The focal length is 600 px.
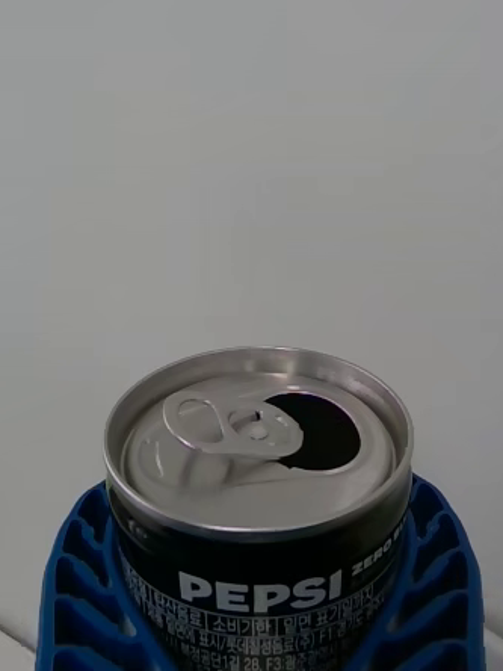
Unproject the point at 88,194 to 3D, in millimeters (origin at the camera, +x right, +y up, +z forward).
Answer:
(-73, 64, 263)

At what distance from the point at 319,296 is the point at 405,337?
3.5cm

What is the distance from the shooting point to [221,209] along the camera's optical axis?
0.230 m

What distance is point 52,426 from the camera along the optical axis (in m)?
0.356

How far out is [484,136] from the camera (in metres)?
0.170

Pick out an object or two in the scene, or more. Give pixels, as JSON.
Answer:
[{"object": "Pepsi can", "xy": [259, 488]}]

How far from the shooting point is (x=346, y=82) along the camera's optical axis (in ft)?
0.605

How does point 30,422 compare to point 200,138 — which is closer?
point 200,138

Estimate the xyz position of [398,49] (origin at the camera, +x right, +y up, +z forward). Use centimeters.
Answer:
(4.4, 8.7, 17.3)

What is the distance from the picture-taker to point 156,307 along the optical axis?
270mm

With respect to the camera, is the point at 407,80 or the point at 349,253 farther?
the point at 349,253

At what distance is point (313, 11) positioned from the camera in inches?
7.12

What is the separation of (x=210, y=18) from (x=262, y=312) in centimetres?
11.1

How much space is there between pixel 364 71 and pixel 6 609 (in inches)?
20.57

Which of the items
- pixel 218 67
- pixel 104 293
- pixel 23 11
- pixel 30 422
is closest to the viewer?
pixel 218 67

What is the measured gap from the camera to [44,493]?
394mm

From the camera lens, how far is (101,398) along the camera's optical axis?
31.9 cm
